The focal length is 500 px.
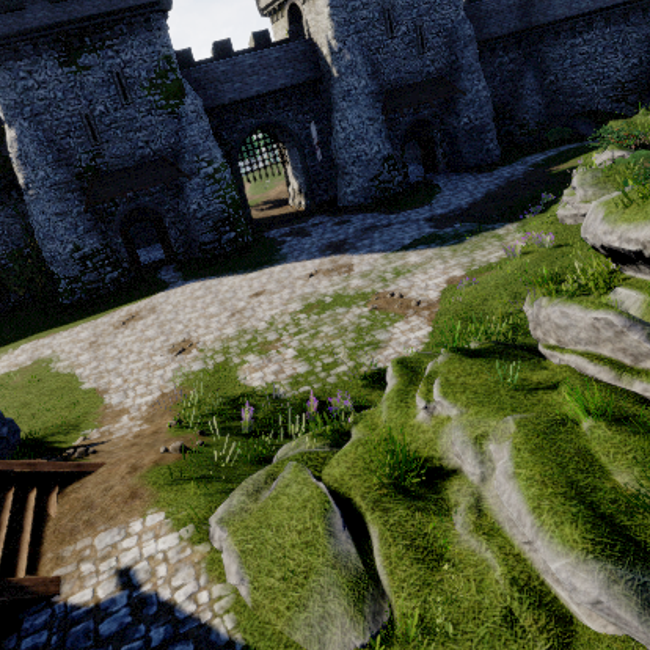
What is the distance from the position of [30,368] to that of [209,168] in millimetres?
15304

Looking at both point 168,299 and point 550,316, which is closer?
point 550,316

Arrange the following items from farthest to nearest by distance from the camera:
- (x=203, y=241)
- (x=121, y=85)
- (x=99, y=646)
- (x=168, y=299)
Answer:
1. (x=203, y=241)
2. (x=121, y=85)
3. (x=168, y=299)
4. (x=99, y=646)

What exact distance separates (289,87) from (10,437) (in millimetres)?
28285

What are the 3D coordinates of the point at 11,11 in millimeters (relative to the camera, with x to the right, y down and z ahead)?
(-15511, -15534, 21933)

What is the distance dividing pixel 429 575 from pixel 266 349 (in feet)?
37.0

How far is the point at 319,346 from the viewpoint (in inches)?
647

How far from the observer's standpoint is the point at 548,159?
109ft

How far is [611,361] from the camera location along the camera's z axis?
8515 mm

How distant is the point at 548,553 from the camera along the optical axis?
5536 millimetres

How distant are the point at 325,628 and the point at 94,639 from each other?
303cm

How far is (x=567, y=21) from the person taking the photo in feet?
116

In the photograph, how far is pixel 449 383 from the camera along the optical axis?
8.67m

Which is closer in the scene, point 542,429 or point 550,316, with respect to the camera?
point 542,429

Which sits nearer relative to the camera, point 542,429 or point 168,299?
point 542,429

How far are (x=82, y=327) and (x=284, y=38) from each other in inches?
1010

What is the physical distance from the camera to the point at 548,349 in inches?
372

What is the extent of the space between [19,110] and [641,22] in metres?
38.9

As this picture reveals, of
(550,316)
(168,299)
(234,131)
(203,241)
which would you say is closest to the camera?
(550,316)

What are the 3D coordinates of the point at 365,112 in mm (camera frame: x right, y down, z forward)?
(2466, -13744, 31734)

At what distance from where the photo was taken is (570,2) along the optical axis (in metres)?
34.7

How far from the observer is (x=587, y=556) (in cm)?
539

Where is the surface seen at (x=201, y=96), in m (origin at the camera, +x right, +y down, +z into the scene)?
(-7.91, -14.65, 30.24)
